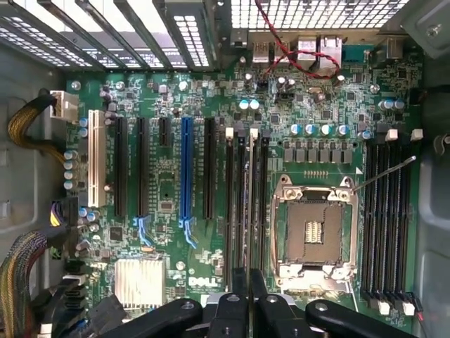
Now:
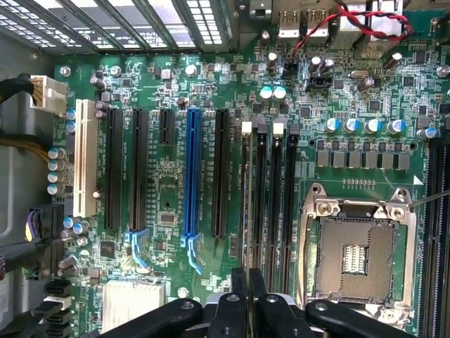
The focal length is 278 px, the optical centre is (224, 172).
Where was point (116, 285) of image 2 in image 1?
[125, 262]
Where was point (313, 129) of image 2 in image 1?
[281, 133]
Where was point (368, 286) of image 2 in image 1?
[324, 252]
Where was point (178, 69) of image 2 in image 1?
[173, 84]
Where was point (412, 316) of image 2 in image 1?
[356, 272]
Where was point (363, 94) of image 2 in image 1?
[318, 105]
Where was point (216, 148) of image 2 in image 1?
[205, 149]
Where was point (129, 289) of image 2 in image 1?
[136, 264]
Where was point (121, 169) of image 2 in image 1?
[127, 166]
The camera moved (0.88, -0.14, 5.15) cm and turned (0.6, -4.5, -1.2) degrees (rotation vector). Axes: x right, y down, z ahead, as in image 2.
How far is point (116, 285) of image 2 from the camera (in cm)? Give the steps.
Same point in image 1: (125, 262)
Lens distortion: small
Corrected for the turn = (125, 262) rotated by (-0.6, 4.5, 1.2) degrees = (147, 261)
Disparity in x = 147 - 116 = 31 px
Pixels from centre = 147 - 224 = -77 px
Depth = (focal length * move right - pixels from centre * move ahead) / disparity = (278 * 0.88 - (-77) * 5.15) / 31 = (244.64 - (-396.55)) / 31 = 641.19 / 31 = 20.7 cm
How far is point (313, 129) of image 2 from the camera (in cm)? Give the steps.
Same point in image 1: (281, 133)
Lens distortion: small
Corrected for the turn = (281, 133) rotated by (-0.6, 4.5, 1.2) degrees = (305, 137)
Disparity in x = 305 - 313 = -8 px, too small to triangulate
Depth: about 19.4 cm
